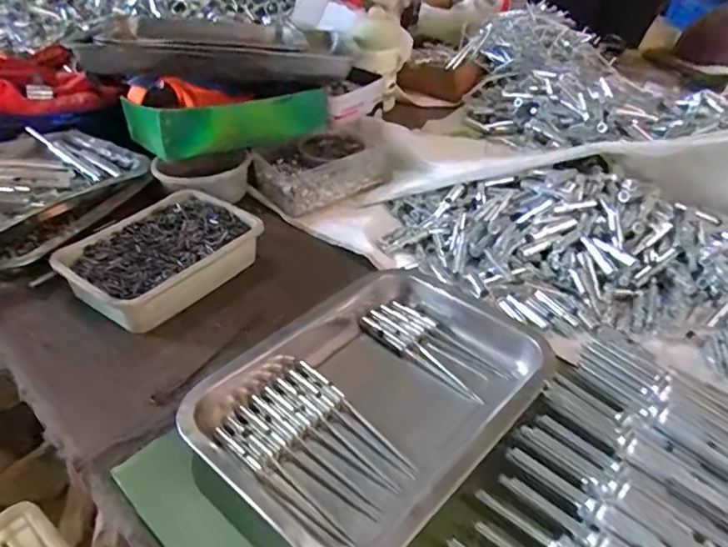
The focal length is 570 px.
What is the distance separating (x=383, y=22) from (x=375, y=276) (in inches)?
19.02

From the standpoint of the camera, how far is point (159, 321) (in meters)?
0.531

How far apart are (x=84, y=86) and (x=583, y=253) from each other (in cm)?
65.5

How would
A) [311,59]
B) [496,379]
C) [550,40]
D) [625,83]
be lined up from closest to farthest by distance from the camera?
[496,379] < [311,59] < [625,83] < [550,40]

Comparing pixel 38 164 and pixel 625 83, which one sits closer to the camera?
pixel 38 164

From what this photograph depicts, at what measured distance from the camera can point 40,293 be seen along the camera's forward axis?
1.815 ft

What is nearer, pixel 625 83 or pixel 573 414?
pixel 573 414

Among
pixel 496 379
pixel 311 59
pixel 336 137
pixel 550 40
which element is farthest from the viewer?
pixel 550 40

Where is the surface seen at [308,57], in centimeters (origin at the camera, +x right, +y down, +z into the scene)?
(-6.3, -24.5, 65.2)

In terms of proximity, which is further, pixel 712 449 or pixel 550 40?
pixel 550 40

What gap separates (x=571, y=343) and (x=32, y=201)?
22.10 inches

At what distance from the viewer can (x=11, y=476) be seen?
0.989m

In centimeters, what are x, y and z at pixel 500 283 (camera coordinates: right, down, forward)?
(13.3, 0.9, 56.4)

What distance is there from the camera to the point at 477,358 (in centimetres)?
48.6

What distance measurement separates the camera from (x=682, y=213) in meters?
0.599

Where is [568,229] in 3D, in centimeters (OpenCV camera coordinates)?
(20.8, -4.5, 58.6)

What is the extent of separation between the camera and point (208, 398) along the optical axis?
43.8 centimetres

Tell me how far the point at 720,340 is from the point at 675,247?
107 millimetres

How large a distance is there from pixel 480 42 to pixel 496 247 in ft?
1.773

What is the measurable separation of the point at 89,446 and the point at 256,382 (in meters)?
0.131

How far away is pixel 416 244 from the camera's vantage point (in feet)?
2.032

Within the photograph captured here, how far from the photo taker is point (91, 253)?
1.812 ft

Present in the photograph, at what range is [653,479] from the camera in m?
0.367
